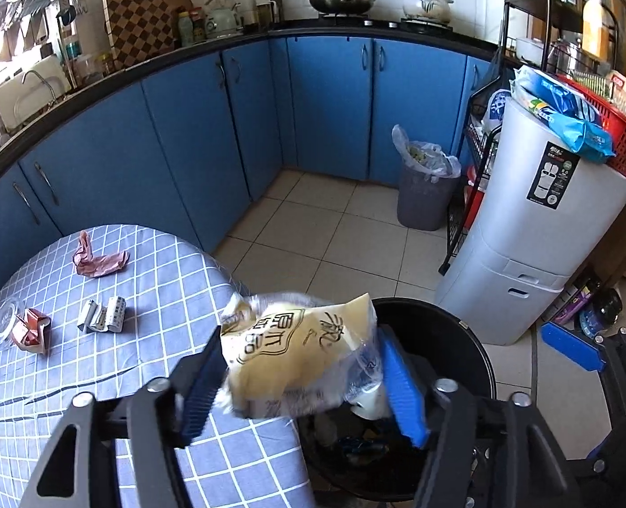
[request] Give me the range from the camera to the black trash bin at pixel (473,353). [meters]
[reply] About 0.262 m.
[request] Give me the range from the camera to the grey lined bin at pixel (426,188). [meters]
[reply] About 0.970 m.
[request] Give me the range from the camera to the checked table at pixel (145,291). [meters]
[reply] About 0.234 m.
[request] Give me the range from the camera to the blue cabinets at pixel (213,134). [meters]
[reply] About 0.851 m.
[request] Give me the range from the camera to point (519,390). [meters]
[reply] About 0.633 m.
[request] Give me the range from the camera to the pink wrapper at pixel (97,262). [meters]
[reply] About 0.254 m.
